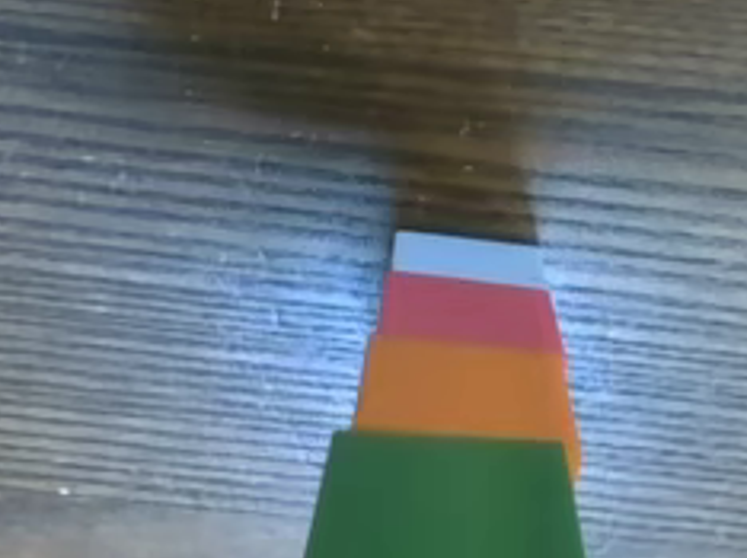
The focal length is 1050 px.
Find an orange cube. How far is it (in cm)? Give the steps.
Location: (442, 390)
Edges: (363, 370), (572, 416)
Size in pixels = √((572 - 363)² + (416 - 370)²) = 214 px
Physical size ≈ 2.5 cm
Distance = focal length · physical size / size in pixels = 1050 · 2.5 / 214 = 12.3 cm
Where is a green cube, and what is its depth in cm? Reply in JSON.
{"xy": [448, 508], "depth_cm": 10.2}
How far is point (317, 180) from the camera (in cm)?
17.9
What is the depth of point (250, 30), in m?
0.17
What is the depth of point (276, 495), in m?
0.21
